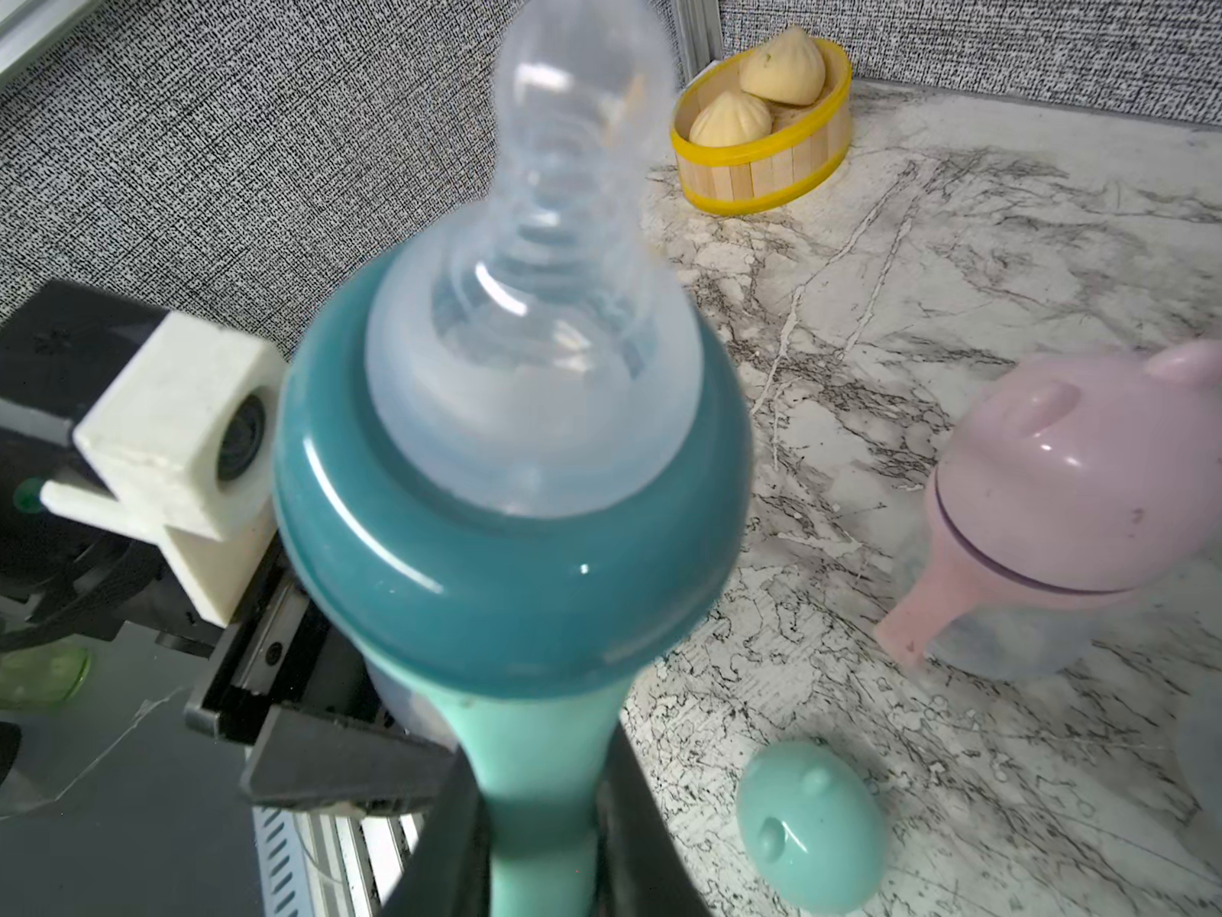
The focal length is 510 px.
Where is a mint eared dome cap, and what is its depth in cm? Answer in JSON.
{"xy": [808, 827], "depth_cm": 23.6}
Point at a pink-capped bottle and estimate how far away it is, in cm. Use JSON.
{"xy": [1075, 490], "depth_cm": 14.9}
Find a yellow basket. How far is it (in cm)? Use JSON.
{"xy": [754, 181], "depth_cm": 49.0}
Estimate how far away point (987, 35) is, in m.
0.442
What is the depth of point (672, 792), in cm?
30.2
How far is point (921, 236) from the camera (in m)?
0.426
